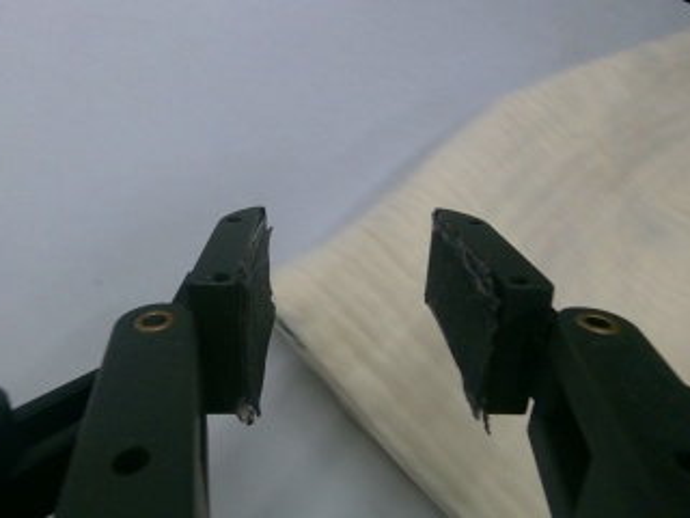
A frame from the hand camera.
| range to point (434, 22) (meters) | 0.266 |
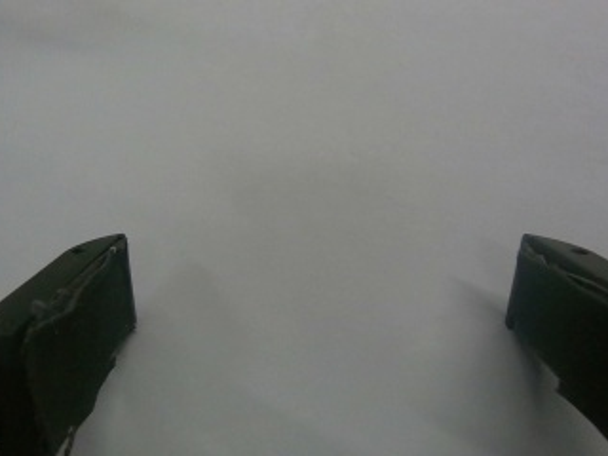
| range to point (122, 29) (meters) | 0.174 |
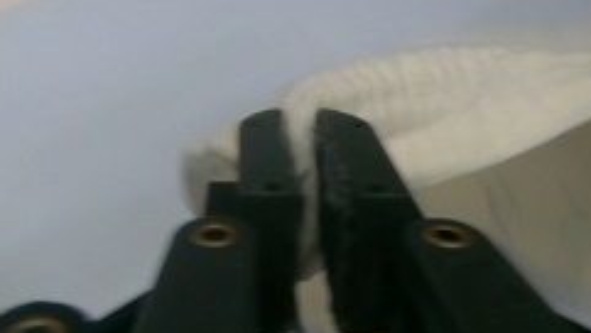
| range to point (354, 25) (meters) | 0.285 |
